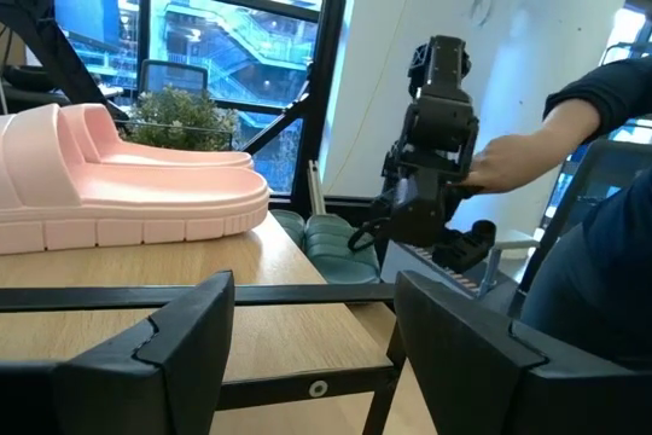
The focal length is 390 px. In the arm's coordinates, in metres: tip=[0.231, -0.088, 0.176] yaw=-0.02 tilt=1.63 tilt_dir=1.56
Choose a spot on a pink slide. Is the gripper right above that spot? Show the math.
Pink slide: at (0, 191)
Where the gripper would land: (288, 424)
Offset right in the image ~ -0.148 m
Offset up in the image ~ 0.085 m
Image right, in the arm's axes = (cos(yaw), sin(yaw)) = (cos(-0.02), sin(-0.02)) = (1.000, -0.020)
Image up, in the arm's axes = (-sin(yaw), cos(yaw)) = (0.020, 1.000)
Move = offset right * image right + offset up * image up = -0.148 * (1.000, -0.020) + 0.085 * (0.020, 1.000) = (-0.146, 0.088) m
New position = tip + move = (0.231, -0.088) + (-0.146, 0.088) = (0.085, 0.000) m
Distance to move = sqrt((-0.146)**2 + 0.088**2) = 0.170 m
Lined up (within 0.02 m)? 0.170 >= 0.02, so no
